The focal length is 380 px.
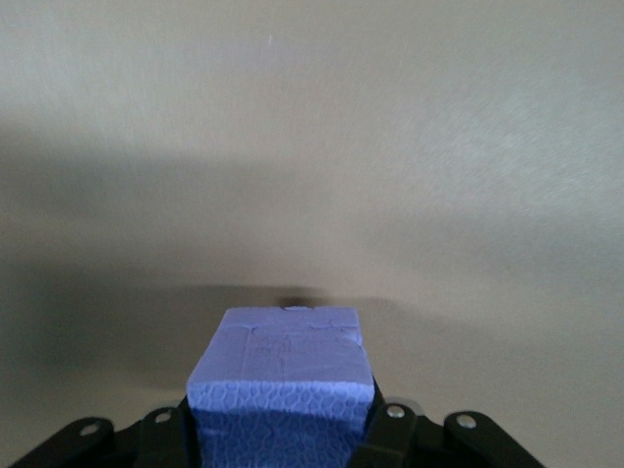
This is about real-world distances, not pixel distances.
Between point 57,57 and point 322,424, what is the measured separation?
21.1cm

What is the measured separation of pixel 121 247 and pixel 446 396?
0.659ft

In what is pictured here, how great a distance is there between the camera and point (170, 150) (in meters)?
0.197

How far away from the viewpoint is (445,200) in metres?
0.197

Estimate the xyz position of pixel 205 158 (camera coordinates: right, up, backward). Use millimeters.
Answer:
(-55, 39, -197)

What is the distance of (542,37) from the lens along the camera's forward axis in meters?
0.183

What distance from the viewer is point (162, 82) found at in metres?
0.191

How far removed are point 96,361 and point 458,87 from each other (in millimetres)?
248

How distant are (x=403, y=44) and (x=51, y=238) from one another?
0.693ft

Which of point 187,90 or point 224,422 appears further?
point 187,90

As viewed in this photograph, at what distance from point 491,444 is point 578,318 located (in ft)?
0.490

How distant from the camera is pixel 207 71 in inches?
7.48

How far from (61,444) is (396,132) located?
178mm

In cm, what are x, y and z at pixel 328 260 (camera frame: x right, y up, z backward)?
(0.9, -1.4, -20.3)

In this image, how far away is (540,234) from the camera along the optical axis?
0.652ft

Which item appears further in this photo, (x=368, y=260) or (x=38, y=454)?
(x=368, y=260)

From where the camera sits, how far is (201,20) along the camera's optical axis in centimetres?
18.6

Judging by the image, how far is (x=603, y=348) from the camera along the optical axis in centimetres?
20.9

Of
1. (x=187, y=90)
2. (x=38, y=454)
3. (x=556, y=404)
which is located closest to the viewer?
(x=38, y=454)

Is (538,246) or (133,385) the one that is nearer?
(538,246)

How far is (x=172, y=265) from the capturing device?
0.681 feet

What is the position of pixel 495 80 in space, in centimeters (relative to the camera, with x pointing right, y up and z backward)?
(9.1, 7.6, -18.7)

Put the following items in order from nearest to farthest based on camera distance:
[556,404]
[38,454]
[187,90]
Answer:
1. [38,454]
2. [187,90]
3. [556,404]
